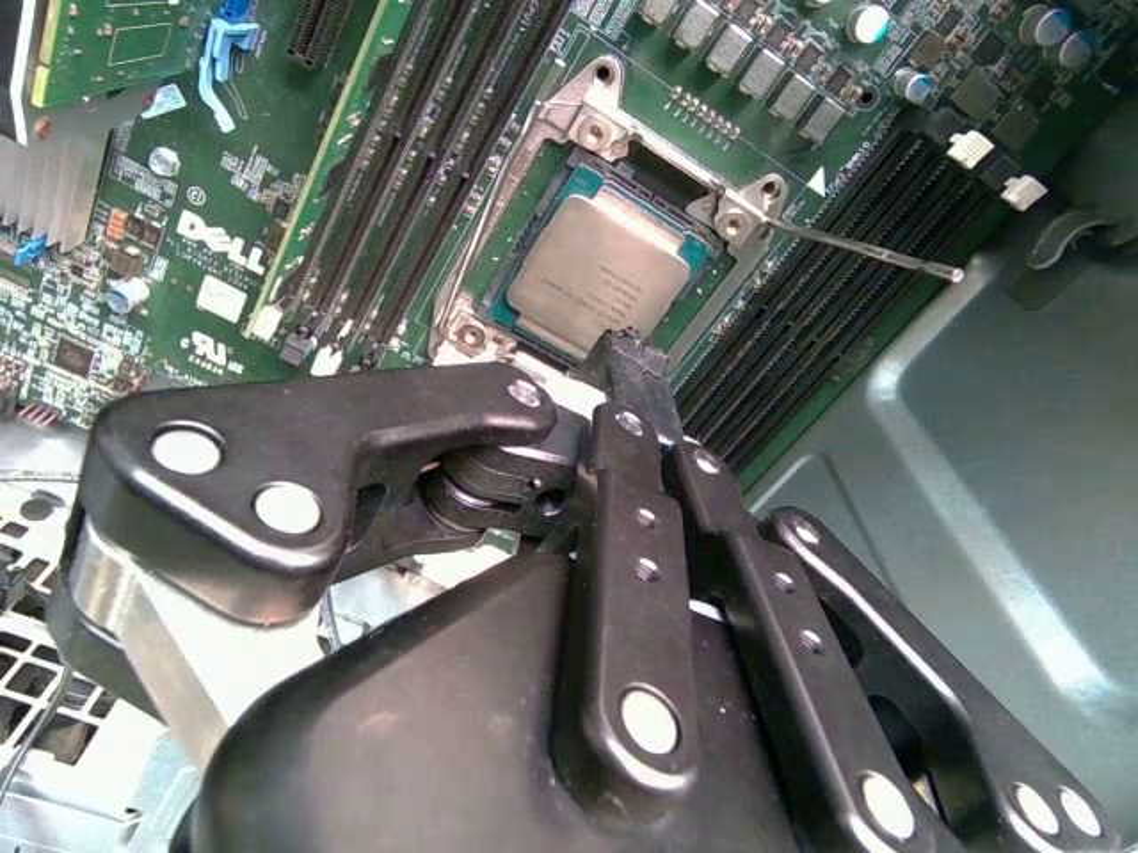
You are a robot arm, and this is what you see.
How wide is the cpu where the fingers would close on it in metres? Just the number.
0.044

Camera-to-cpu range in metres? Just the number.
0.201

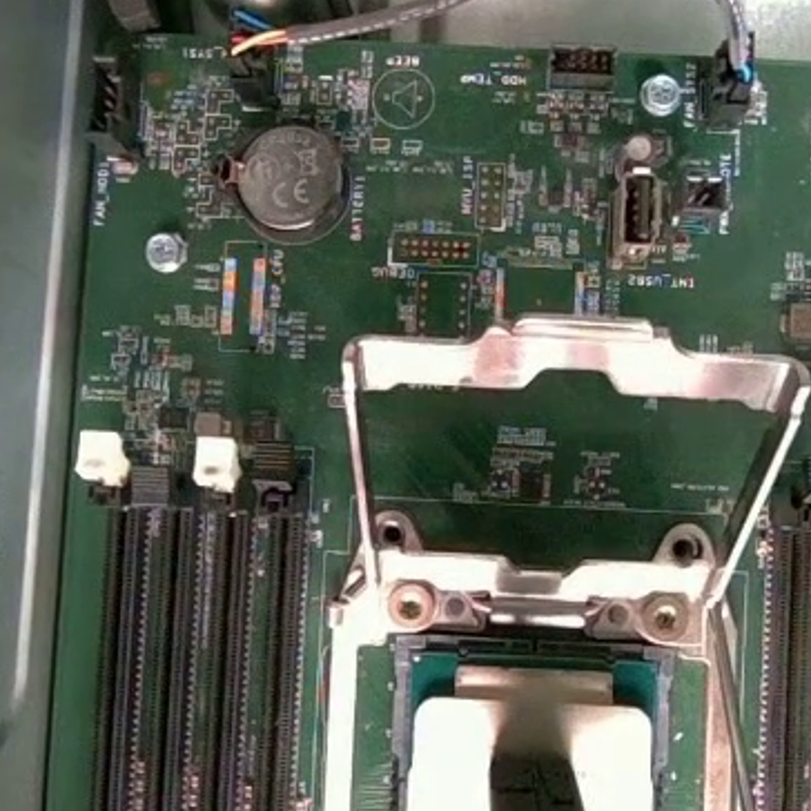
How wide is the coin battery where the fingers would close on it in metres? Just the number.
0.021

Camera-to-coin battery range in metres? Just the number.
0.165

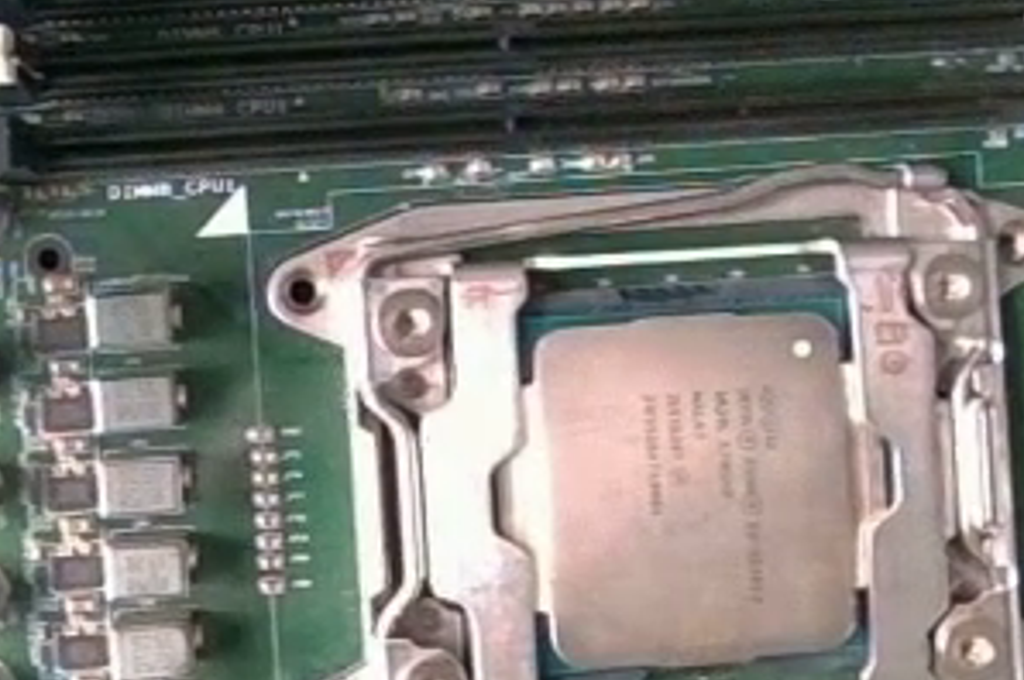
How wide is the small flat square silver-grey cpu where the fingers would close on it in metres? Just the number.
0.044

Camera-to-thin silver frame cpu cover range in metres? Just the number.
0.173

